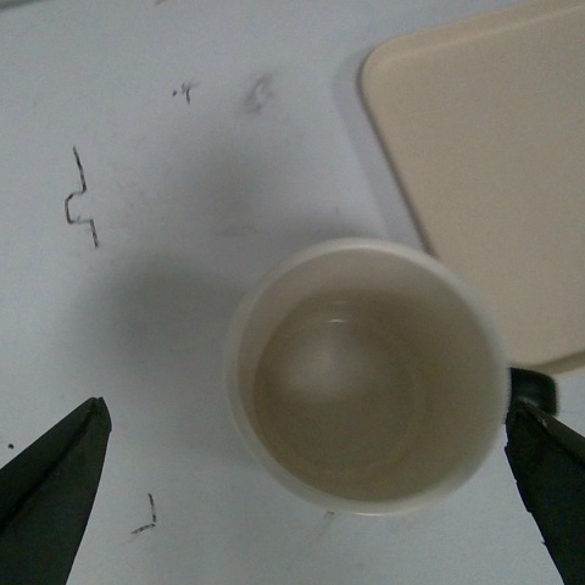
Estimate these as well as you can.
* **end effector to the mug axial:** 0.120 m
* **required lateral move for the mug:** right
